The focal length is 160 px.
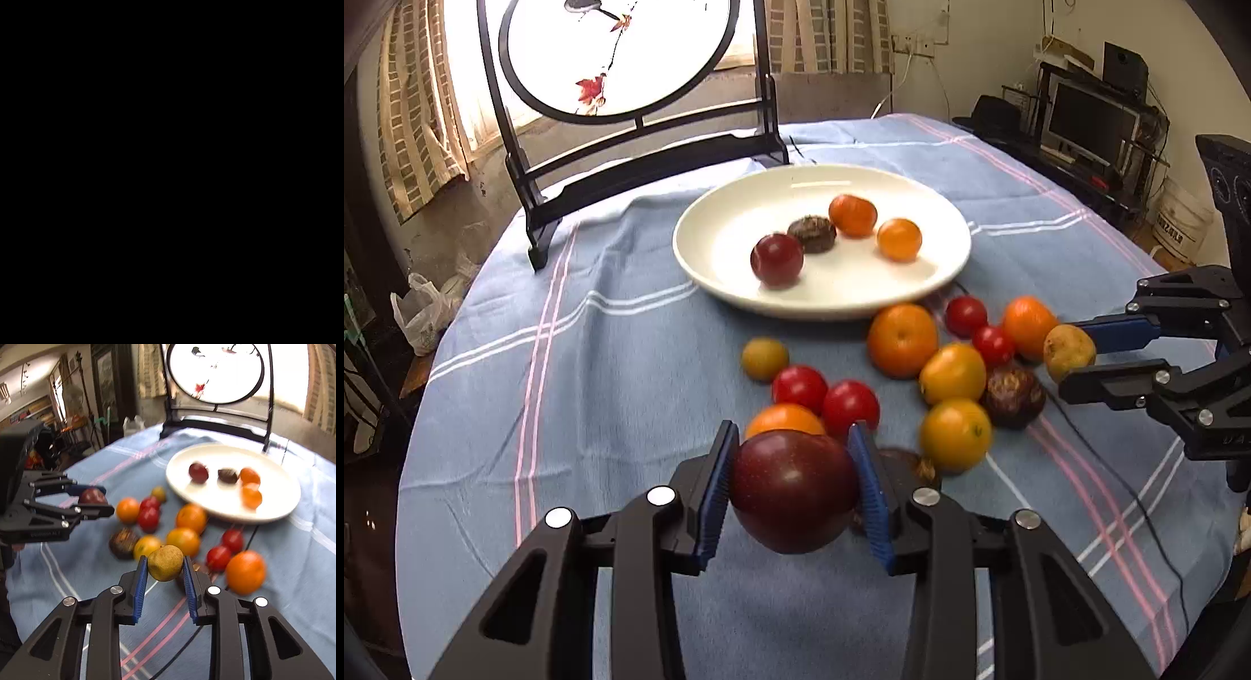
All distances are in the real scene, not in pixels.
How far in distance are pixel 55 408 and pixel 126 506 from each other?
15.492 ft

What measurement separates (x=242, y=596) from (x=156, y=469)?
0.989 feet

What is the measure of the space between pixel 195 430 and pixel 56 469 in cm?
309.5

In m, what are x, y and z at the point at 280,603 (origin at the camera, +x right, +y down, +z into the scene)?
(0.123, 0.097, 0.118)

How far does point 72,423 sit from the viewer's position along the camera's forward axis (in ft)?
7.083

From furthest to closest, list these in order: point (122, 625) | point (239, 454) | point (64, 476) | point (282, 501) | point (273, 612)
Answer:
point (239, 454), point (282, 501), point (64, 476), point (122, 625), point (273, 612)

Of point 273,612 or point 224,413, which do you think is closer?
point 273,612

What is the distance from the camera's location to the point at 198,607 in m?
0.065

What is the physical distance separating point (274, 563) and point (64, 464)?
11.193ft

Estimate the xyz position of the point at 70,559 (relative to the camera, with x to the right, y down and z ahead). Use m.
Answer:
(-0.146, 0.070, 0.199)

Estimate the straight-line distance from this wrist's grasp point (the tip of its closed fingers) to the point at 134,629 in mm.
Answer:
85

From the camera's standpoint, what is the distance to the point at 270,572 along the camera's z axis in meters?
0.153

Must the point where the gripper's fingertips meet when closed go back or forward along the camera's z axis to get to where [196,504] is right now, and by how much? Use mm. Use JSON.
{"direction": "forward", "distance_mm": 81}

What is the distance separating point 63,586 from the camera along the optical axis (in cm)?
16.5

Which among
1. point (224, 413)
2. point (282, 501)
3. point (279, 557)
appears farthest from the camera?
point (224, 413)

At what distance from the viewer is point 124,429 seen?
1.207m

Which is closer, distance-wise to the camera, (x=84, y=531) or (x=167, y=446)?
(x=84, y=531)

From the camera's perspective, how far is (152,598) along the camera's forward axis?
156mm

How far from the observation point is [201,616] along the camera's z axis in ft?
0.194

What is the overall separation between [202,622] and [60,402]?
398.7cm

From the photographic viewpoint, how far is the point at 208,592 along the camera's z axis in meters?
0.071

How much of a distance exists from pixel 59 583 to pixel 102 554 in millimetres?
80

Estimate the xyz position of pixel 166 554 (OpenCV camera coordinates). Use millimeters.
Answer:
(-1, 31, 115)

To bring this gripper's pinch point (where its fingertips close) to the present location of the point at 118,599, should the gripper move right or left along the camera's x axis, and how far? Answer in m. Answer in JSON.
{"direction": "left", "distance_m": 0.024}

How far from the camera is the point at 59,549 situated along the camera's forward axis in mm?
212

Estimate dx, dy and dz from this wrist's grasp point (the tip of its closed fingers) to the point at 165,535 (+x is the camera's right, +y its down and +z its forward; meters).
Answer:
(-0.002, -0.011, 0.094)
